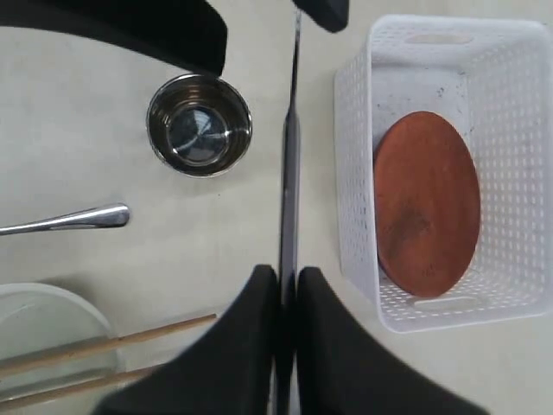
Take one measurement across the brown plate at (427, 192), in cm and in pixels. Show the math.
True size ≈ 14.7 cm
Edges: (424, 111), (431, 296)
Size in the image = √((431 - 424)² + (296 - 111)²) = 185 px
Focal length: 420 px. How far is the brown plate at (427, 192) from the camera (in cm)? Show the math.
Distance = focal length · true size / size in the image = 420 · 14.7 / 185 = 33.4 cm
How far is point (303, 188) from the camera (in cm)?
36.7
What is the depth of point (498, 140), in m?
0.353
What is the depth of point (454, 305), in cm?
33.2
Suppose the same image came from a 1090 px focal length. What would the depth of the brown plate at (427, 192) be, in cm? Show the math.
Distance = focal length · true size / size in the image = 1090 · 14.7 / 185 = 86.6 cm
